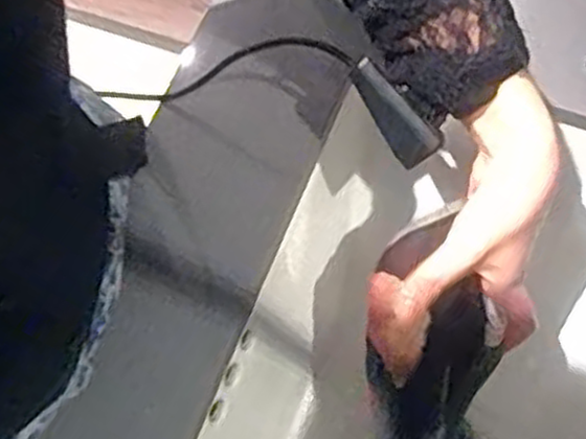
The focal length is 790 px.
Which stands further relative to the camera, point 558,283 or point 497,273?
point 558,283

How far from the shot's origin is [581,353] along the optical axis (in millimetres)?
636

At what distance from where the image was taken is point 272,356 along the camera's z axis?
0.615m

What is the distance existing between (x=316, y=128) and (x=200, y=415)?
21.7 cm

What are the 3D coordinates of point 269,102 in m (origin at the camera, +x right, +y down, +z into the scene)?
(-0.016, -0.086, 0.597)

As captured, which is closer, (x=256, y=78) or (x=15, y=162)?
(x=15, y=162)

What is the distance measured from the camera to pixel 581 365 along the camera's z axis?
63.4 centimetres

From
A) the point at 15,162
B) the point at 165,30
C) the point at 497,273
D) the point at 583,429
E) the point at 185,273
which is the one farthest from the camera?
the point at 165,30

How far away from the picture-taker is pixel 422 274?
459mm

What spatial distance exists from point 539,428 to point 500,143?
0.305 m

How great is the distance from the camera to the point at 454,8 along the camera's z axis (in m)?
0.402

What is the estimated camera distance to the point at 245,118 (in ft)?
1.956

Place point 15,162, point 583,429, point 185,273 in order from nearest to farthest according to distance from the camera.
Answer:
point 15,162 < point 185,273 < point 583,429

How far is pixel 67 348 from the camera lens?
0.420m

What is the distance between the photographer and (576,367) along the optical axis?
0.636 meters

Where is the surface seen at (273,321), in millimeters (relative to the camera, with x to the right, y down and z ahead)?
(-13, 77, 606)

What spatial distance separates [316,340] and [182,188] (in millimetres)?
175

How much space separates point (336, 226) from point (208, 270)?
0.140 metres

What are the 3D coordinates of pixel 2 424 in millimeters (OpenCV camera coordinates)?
(-151, 109, 446)

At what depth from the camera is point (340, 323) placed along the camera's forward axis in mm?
665

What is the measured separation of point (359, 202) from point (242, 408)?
0.200 m

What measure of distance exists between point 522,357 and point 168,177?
12.77 inches
